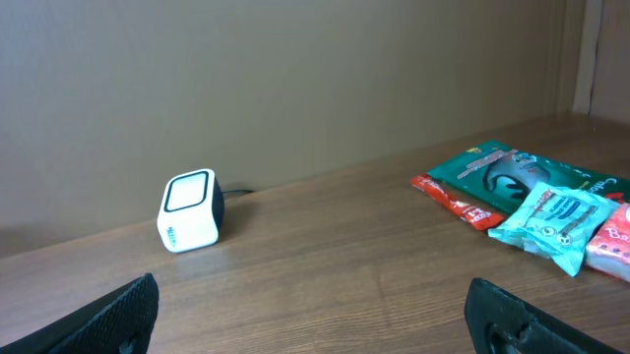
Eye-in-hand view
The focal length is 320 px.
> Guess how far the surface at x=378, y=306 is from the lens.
about 32.3 cm
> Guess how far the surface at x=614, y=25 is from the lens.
about 53.2 cm
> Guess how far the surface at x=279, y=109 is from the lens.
about 59.1 cm
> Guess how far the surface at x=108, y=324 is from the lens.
about 7.2 cm
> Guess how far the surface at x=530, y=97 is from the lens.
about 62.6 cm
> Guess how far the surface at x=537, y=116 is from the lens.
about 64.5 cm
